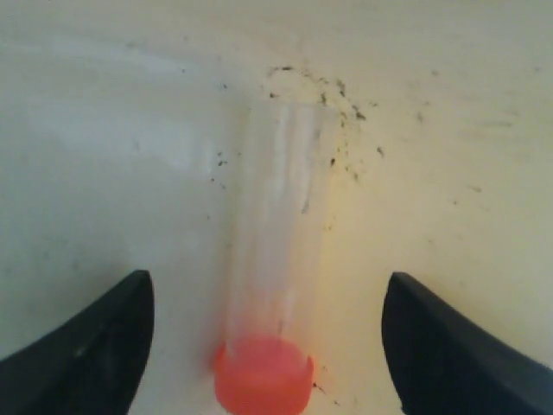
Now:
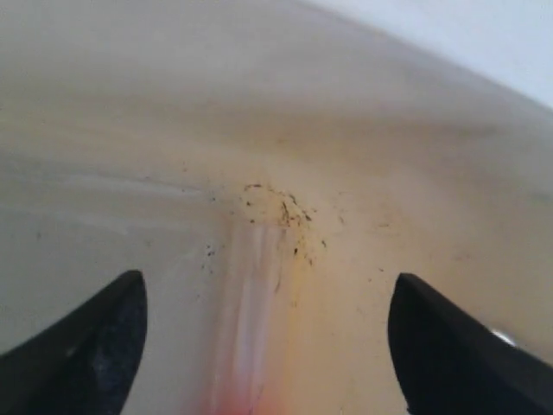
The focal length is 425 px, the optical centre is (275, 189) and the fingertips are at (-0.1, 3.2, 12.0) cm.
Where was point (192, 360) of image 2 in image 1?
[199, 295]
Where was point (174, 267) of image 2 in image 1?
[173, 181]
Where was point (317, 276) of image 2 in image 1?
[364, 194]
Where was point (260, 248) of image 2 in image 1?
[283, 156]
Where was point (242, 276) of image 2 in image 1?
[261, 192]
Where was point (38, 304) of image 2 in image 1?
out of view
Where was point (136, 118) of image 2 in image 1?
out of view
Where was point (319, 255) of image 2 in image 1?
[370, 167]
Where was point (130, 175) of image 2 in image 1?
[106, 42]
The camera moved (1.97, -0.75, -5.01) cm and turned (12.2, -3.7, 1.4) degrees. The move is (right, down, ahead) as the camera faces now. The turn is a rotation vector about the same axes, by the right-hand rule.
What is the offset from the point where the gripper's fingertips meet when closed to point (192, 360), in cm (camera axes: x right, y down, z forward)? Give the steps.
In image 1: (199, 295)
Lens distortion: small
With the camera's turn undone = (199, 295) rotated by (-12.2, 3.7, -1.4) degrees = (226, 398)
Shift in y = 398 − 360 = 38 px
Pixels from centre = 398 − 189 = 209 px
Depth = (focal length × move down − pixels from centre × move ahead) / shift = (425 × (-0.75) − 209 × (-5.01)) / 38 = (-318.75 − (-1047.09)) / 38 = 728.34 / 38 = 19.2 cm
Right of the camera = (x − centre x) × depth / focal length = (192 − 275) × 19.2 / 425 = -3.7 cm
Down from the camera = (y − centre y) × depth / focal length = (360 − 189) × 19.2 / 425 = 7.7 cm
Offset = (right, down, depth) − fingertips = (-3.7, 7.7, 19.2) − (-0.1, 3.2, 12.0) = (-3.6, 4.5, 7.2) cm
Would closing now pinch that exact spot? no
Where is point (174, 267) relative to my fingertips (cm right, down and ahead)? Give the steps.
In image 1: (173, 181)
Lens distortion: small
With the camera's turn undone = (173, 181) rotated by (-12.2, 3.7, -1.4) degrees = (201, 274)
Shift in x = 201 − 174 = 27 px
Pixels from centre = 201 − 275 = -74 px
Depth = (focal length × move right − pixels from centre × move ahead) / shift = (425 × 1.97 − (-74) × (-5.01)) / 27 = (837.25 − 370.74) / 27 = 466.51 / 27 = 17.3 cm
Right of the camera = (x − centre x) × depth / focal length = (174 − 275) × 17.3 / 425 = -4.1 cm
Down from the camera = (y − centre y) × depth / focal length = (267 − 189) × 17.3 / 425 = 3.2 cm
Offset = (right, down, depth) − fingertips = (-4.1, 3.2, 17.3) − (-0.1, 3.2, 12.0) = (-4.0, 0.0, 5.3) cm
Would closing now pinch that exact spot? no
